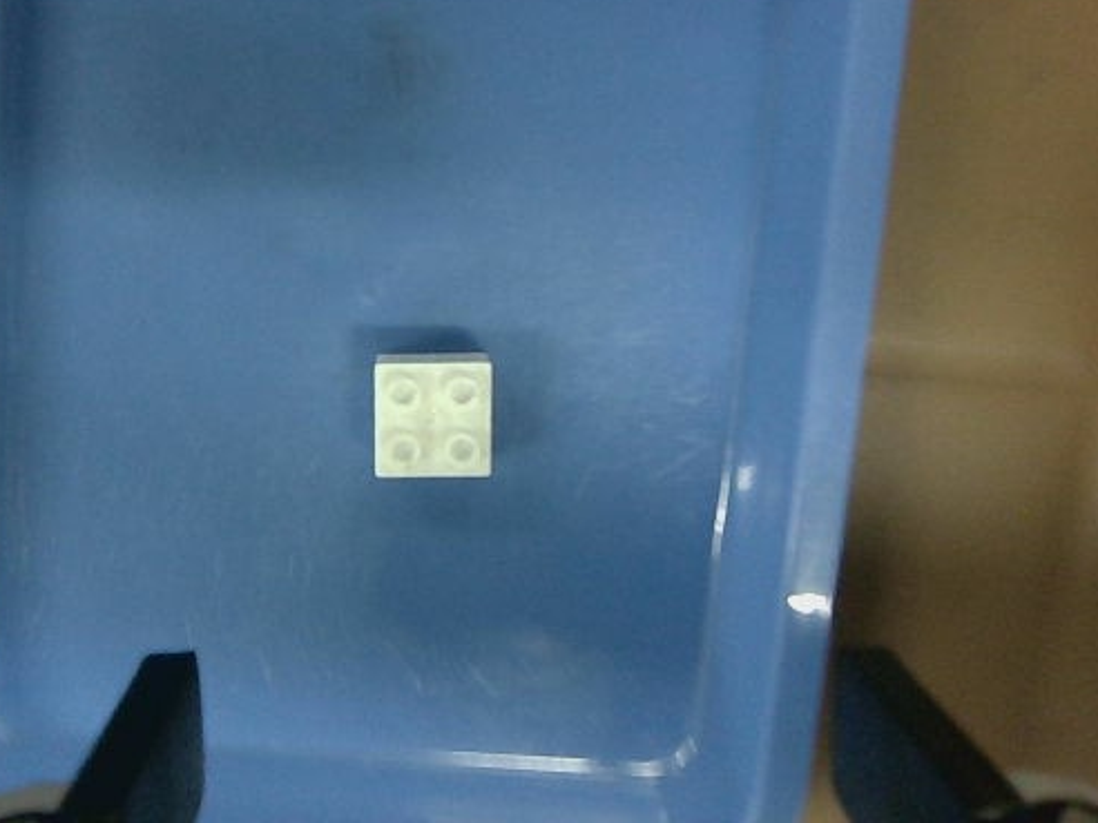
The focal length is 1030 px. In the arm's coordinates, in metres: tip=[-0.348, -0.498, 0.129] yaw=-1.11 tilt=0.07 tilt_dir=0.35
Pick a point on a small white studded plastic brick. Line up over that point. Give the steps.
Small white studded plastic brick: at (431, 398)
Where the gripper would land: (486, 477)
Error right in the picture ≈ -0.015 m
Error up in the picture ≈ 0.023 m
Picture right, in the arm's axes = (cos(yaw), sin(yaw)) = (cos(-1.11), sin(-1.11)) = (0.445, -0.896)
Picture up, in the arm's axes = (-sin(yaw), cos(yaw)) = (0.896, 0.445)
Move = error right × picture right + error up × picture up = -0.015 × (0.445, -0.896) + 0.023 × (0.896, 0.445) = (0.014, 0.024) m
New position = tip + move = (-0.348, -0.498) + (0.014, 0.024) = (-0.334, -0.474) m
Distance to move = √(0.014² + 0.024²) = 0.028 m
Lined up to begin with (within 0.02 m)? 0.028 ≥ 0.02, so no
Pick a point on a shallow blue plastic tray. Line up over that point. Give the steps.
Shallow blue plastic tray: at (280, 70)
Where the gripper would land: (486, 477)
Error right in the picture ≈ -0.056 m
Error up in the picture ≈ 0.115 m
Picture right, in the arm's axes = (cos(yaw), sin(yaw)) = (cos(-1.11), sin(-1.11)) = (0.445, -0.896)
Picture up, in the arm's axes = (-sin(yaw), cos(yaw)) = (0.896, 0.445)
Move = error right × picture right + error up × picture up = -0.056 × (0.445, -0.896) + 0.115 × (0.896, 0.445) = (0.078, 0.101) m
New position = tip + move = (-0.348, -0.498) + (0.078, 0.101) = (-0.270, -0.397) m
Distance to move = √(0.078² + 0.101²) = 0.128 m
Lined up to begin with (within 0.02 m)? 0.128 ≥ 0.02, so no
